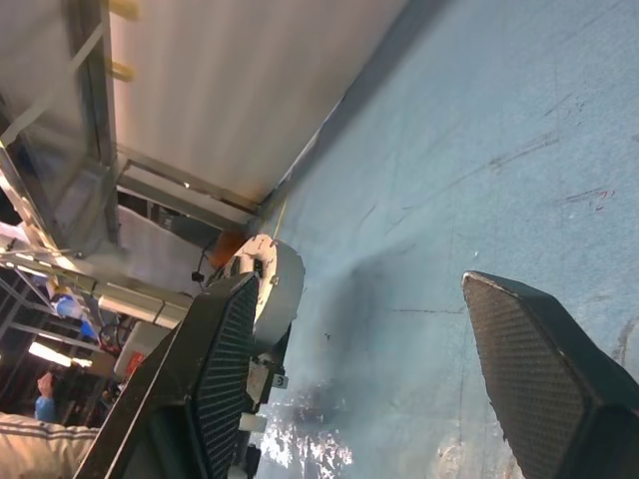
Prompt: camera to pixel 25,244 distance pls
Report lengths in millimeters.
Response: 833

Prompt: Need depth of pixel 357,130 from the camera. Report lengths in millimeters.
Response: 554

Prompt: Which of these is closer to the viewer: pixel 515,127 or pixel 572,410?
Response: pixel 572,410

